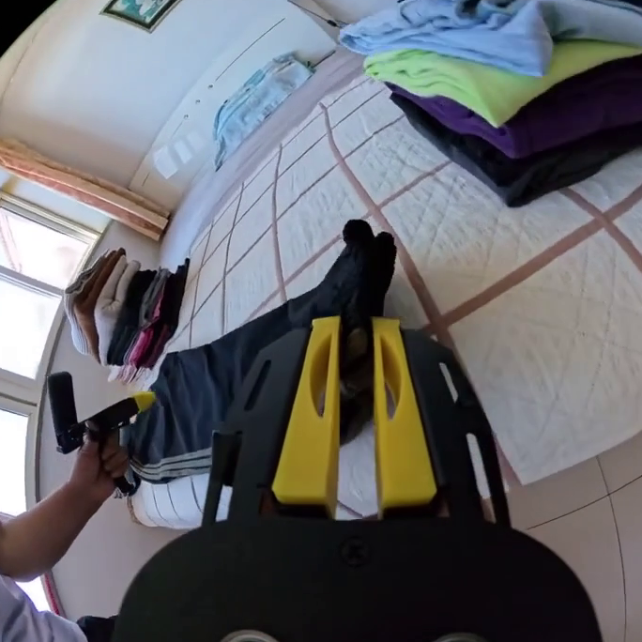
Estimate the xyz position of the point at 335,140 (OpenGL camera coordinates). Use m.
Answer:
(0.019, 0.401, -0.515)

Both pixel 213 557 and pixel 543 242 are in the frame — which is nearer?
pixel 213 557

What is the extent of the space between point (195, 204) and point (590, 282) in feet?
5.907

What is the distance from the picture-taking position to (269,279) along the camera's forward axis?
0.461 meters

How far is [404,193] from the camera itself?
1.025 ft

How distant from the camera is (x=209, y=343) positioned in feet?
1.841

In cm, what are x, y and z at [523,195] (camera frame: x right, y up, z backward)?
(18.6, 12.9, -19.0)

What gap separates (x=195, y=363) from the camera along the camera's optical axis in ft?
1.748

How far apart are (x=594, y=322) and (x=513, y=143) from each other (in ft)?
0.512

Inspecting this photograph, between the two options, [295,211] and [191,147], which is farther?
[191,147]

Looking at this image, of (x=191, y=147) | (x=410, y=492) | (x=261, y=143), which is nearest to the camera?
(x=410, y=492)

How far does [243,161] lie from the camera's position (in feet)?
3.532

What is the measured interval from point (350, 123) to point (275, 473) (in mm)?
663

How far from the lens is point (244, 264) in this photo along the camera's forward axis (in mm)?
568

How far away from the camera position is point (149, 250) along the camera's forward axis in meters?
1.916

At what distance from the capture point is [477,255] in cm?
21.7

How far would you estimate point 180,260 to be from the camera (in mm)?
1138

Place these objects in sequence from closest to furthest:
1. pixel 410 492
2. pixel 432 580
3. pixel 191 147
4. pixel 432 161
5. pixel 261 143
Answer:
pixel 432 580
pixel 410 492
pixel 432 161
pixel 261 143
pixel 191 147

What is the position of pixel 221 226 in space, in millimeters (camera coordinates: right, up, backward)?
(-332, 315, -829)

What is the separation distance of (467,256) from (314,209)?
29.6 cm

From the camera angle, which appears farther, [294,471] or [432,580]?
[294,471]

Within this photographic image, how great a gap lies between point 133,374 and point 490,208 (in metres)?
1.407

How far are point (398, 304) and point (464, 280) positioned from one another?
0.232 ft
